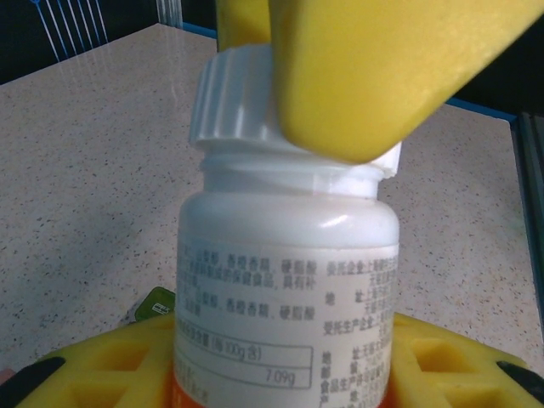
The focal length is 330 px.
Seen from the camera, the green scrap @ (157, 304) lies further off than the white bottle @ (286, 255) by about 18.9 cm.
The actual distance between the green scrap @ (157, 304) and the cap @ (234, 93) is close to 22.1 cm.
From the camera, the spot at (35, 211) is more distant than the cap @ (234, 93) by 26.8 cm.
